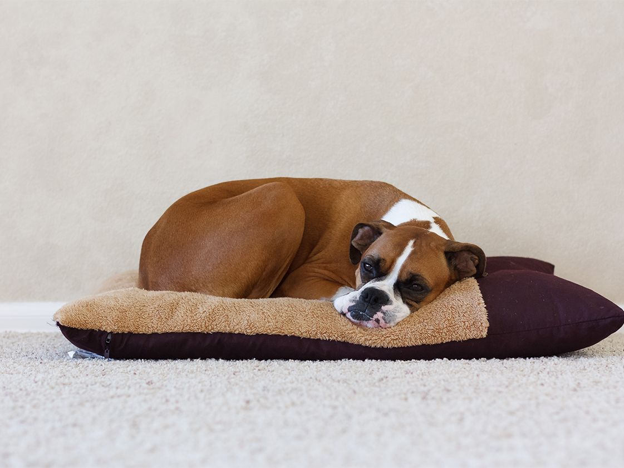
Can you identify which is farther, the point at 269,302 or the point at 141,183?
the point at 141,183

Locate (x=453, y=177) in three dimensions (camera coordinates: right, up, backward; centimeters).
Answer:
(87, 35, -367)

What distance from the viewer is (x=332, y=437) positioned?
136 centimetres

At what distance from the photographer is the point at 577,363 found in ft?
7.28

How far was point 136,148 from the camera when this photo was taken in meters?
3.56

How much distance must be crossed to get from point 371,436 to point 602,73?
3216mm

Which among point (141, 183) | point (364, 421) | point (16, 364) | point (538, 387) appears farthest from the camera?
point (141, 183)

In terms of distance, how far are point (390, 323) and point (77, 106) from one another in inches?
93.1

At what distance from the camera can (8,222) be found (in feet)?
11.6

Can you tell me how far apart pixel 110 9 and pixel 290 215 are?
179 centimetres

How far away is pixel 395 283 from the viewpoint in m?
2.45

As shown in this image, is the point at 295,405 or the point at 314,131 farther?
the point at 314,131

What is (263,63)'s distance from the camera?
3592 millimetres

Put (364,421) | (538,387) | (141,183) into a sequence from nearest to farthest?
(364,421)
(538,387)
(141,183)

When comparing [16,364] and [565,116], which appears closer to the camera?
[16,364]

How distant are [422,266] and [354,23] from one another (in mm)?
1815

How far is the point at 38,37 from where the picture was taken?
3.50 meters

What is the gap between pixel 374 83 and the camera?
3.62 metres

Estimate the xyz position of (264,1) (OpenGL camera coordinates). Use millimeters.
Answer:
(-285, 1398, -3584)

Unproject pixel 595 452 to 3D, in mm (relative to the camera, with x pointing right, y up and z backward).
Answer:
(606, -467, -1278)

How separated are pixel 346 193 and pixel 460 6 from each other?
56.1 inches

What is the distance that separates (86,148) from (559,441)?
10.1 ft

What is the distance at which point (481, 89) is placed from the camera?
3.65 meters
